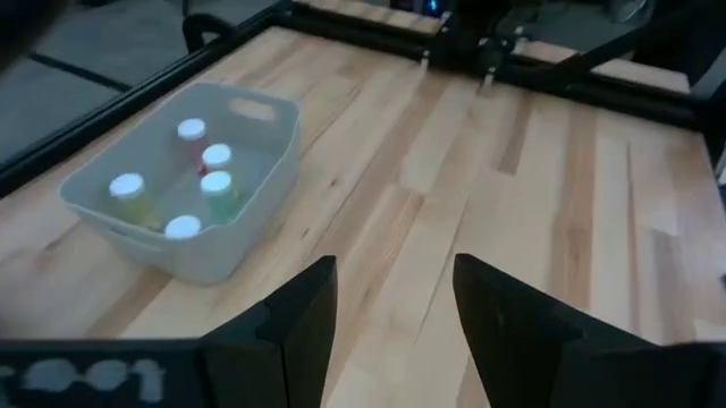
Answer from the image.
Distance from the claw tips to the white round cap seen at (x=127, y=185) is estimated at 0.308 m.
